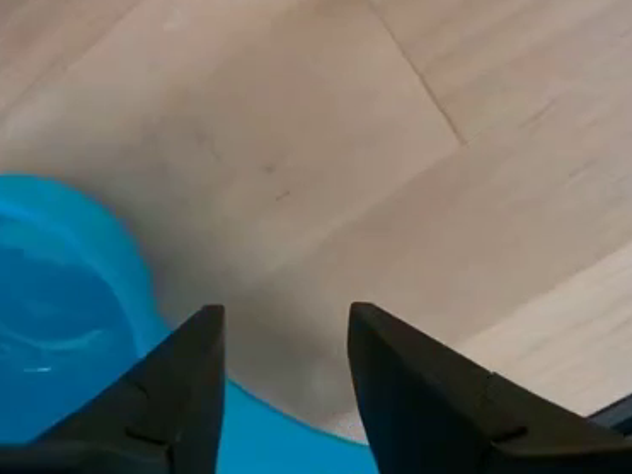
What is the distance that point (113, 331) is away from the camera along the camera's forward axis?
0.131m

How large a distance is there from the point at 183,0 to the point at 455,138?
0.070 meters

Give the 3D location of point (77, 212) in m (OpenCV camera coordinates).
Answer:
(-0.052, -0.005, 0.113)

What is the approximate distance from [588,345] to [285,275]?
8.9 cm

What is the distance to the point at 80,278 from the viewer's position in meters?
0.126

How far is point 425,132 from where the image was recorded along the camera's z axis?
135 millimetres

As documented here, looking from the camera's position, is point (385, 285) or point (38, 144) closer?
point (38, 144)

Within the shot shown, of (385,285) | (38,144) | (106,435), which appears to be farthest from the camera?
(385,285)

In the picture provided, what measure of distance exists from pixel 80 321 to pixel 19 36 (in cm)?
6.8

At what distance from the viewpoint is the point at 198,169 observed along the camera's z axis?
0.429ft

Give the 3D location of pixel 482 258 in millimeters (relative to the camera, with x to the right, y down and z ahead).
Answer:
(43, 6, 152)

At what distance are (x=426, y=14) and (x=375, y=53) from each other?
0.52 inches

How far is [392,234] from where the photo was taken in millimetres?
145

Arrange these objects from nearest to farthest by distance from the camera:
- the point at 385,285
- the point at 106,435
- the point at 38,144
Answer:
the point at 106,435
the point at 38,144
the point at 385,285

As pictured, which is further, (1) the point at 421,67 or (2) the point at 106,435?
(1) the point at 421,67

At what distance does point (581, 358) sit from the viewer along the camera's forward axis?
169 millimetres

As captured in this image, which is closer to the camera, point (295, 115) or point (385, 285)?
point (295, 115)

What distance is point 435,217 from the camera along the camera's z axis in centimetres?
14.5

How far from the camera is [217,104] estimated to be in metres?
0.125

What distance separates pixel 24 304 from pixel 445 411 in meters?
0.103

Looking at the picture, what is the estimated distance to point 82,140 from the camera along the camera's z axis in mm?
124

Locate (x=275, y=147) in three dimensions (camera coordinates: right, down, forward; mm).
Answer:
(-10, -21, 131)

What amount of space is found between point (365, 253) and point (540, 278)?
4.8 centimetres
